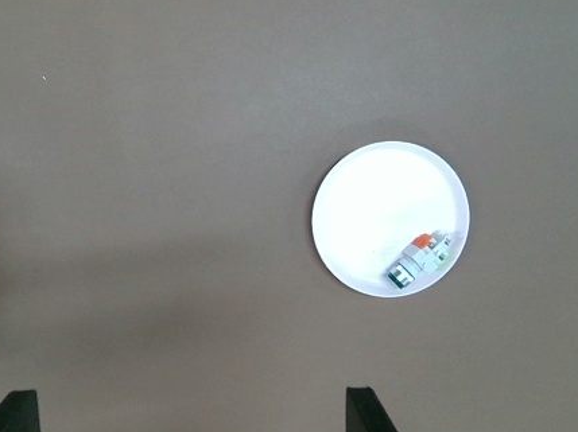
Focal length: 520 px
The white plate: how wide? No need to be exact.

Around 7 inches.

